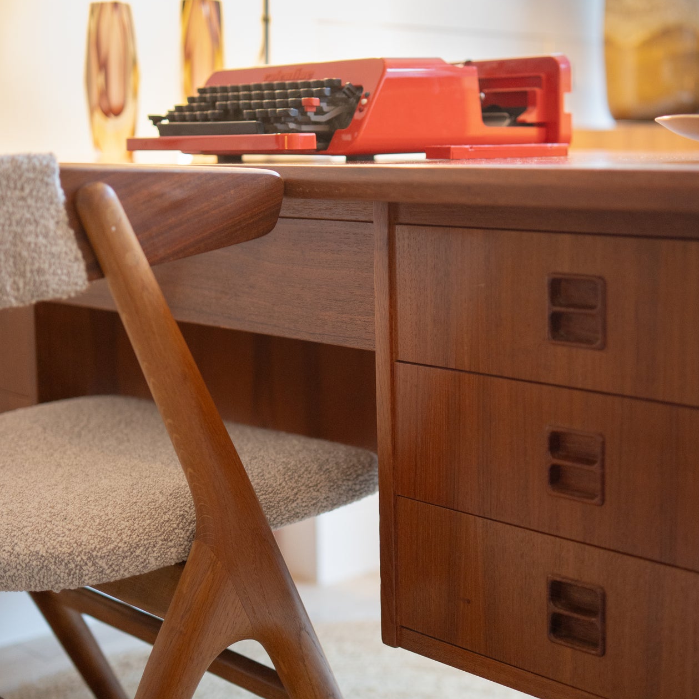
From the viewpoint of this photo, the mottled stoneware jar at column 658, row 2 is 7.8 ft away.
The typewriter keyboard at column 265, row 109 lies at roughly 5.2 ft from the camera.
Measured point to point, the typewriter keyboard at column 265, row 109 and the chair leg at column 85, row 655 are 2.0 ft apart.
